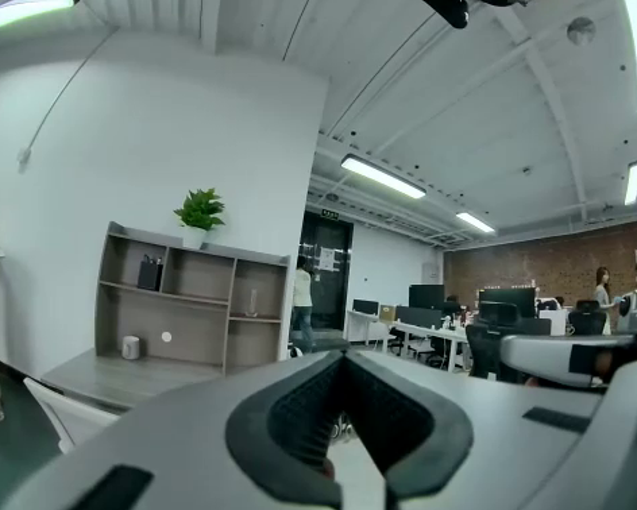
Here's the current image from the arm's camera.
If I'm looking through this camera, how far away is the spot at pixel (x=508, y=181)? 2.13 metres
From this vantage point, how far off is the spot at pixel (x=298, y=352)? 2.21 metres
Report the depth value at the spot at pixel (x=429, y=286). 2.52 metres
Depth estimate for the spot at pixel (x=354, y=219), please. 4.40 metres
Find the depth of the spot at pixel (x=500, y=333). 1.04 metres
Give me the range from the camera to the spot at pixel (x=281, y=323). 0.96 metres
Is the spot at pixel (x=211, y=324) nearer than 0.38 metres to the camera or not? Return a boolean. False
